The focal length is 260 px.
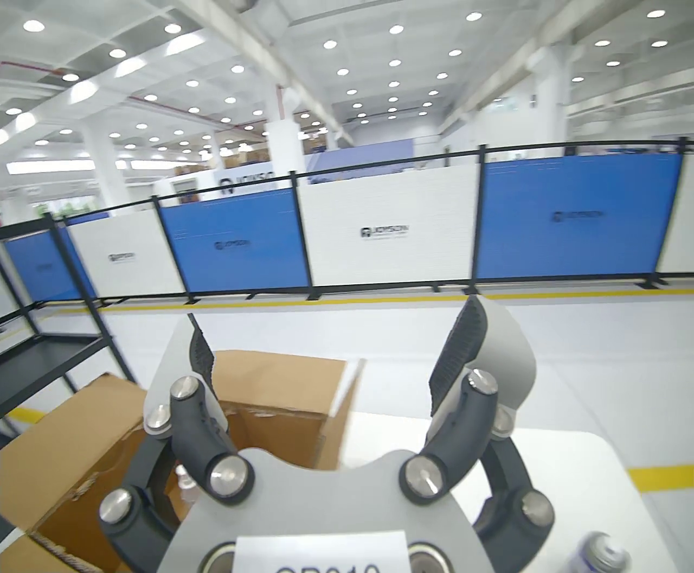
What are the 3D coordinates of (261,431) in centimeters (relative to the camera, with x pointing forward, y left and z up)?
(39.3, 11.7, -21.8)

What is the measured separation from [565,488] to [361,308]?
184.0 cm

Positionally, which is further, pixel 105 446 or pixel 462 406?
pixel 105 446

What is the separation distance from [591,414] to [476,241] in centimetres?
143.1

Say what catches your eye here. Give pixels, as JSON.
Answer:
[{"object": "can", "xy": [599, 551]}]

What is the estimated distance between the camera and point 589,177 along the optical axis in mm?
1773

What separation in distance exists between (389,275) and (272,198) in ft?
4.110

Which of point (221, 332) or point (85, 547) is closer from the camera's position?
point (85, 547)

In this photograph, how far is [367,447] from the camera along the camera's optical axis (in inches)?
18.54

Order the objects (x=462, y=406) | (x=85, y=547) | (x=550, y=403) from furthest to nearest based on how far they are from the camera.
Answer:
(x=550, y=403) → (x=85, y=547) → (x=462, y=406)

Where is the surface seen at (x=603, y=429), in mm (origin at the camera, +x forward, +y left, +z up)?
(1007, -1105, -595)

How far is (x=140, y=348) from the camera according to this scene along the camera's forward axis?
193.3cm

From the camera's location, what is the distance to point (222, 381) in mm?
436

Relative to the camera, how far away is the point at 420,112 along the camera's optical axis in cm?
571.9

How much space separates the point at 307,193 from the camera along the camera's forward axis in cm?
228.4

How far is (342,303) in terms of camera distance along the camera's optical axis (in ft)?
7.648

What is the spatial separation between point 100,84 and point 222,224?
12.705 feet

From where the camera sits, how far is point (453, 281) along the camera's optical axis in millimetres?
2334
